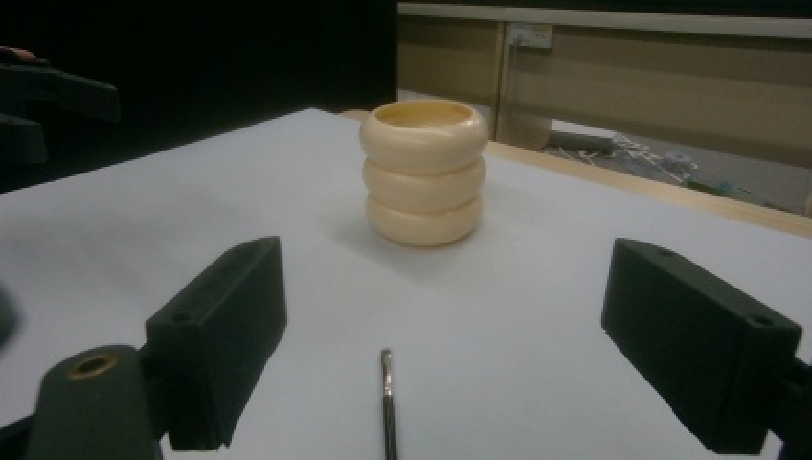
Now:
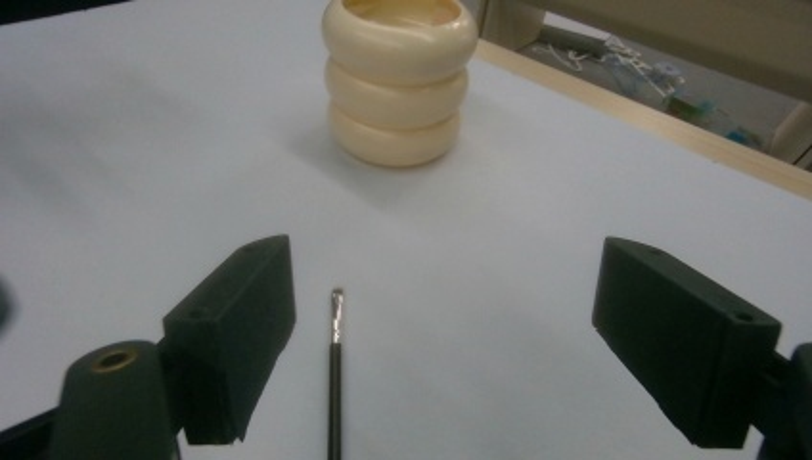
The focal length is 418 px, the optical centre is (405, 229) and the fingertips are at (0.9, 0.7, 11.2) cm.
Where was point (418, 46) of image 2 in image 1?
[439, 141]
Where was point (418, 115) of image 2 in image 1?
[444, 198]
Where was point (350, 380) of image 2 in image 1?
[402, 427]
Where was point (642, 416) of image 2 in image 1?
out of view
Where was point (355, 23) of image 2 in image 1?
[387, 129]
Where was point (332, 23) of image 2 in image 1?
[368, 131]
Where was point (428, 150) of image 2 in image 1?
[456, 229]
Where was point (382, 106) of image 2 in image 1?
[412, 193]
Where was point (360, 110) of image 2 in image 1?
[394, 198]
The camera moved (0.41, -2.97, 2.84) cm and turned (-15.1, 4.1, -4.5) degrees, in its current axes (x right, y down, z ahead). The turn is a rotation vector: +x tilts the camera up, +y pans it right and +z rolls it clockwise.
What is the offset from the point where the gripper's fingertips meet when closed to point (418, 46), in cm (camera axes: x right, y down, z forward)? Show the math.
In image 1: (439, 141)
Lens distortion: small
With the camera's turn undone = (439, 141) rotated by (15.1, -4.1, 4.5) degrees = (423, 19)
Disparity in y = 19 − 46 = -27 px
Pixels from centre = 19 − 229 = -210 px
Depth = (focal length × move down − pixels from centre × move ahead) ÷ disparity = (418 × (-2.97) − (-210) × 2.84) ÷ (-27) = (-1241.46 − (-596.4)) ÷ (-27) = -645.06 ÷ (-27) = 23.9 cm
Right of the camera = (x − centre x) × depth ÷ focal length = (418 − 405) × 23.9 ÷ 418 = 0.7 cm
Down from the camera = (y − centre y) × depth ÷ focal length = (46 − 229) × 23.9 ÷ 418 = -10.5 cm
From the fingertips = (right, down, depth) − fingertips = (0.7, -10.5, 23.9) − (0.9, 0.7, 11.2) = (-0.2, -11.2, 12.7) cm
Between the fingers? no
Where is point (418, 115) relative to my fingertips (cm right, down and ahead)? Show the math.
In image 1: (444, 198)
Lens distortion: small
With the camera's turn undone = (444, 198) rotated by (15.1, -4.1, 4.5) degrees = (422, 85)
Disparity in y = 85 − 115 = -30 px
Pixels from centre = 85 − 229 = -144 px
Depth = (focal length × move down − pixels from centre × move ahead) ÷ disparity = (418 × (-2.97) − (-144) × 2.84) ÷ (-30) = (-1241.46 − (-408.96)) ÷ (-30) = -832.5 ÷ (-30) = 27.8 cm
Right of the camera = (x − centre x) × depth ÷ focal length = (418 − 405) × 27.8 ÷ 418 = 0.9 cm
Down from the camera = (y − centre y) × depth ÷ focal length = (115 − 229) × 27.8 ÷ 418 = -7.6 cm
From the fingertips = (right, down, depth) − fingertips = (0.9, -7.6, 27.8) − (0.9, 0.7, 11.2) = (0.0, -8.3, 16.6) cm
Between the fingers? no
